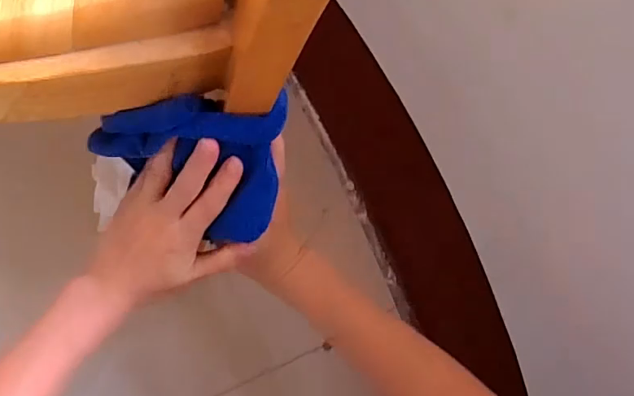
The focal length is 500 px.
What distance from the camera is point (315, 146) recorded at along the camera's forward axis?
2.360 ft

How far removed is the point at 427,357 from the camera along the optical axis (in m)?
0.361

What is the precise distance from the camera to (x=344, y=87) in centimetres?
65.4

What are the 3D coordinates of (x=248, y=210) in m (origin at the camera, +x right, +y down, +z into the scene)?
(-0.042, 0.008, 0.312)

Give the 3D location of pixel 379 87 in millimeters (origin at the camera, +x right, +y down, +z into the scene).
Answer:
(79, -133, 602)

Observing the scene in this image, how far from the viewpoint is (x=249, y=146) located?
289 mm

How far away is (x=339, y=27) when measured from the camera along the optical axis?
0.622 metres

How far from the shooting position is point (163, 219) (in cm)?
32.3

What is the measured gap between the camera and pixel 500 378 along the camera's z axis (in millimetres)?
561

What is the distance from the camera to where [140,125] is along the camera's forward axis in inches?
11.16

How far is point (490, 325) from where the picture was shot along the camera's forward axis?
563 mm

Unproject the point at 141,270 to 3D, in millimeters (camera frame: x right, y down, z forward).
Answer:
(-119, 49, 326)
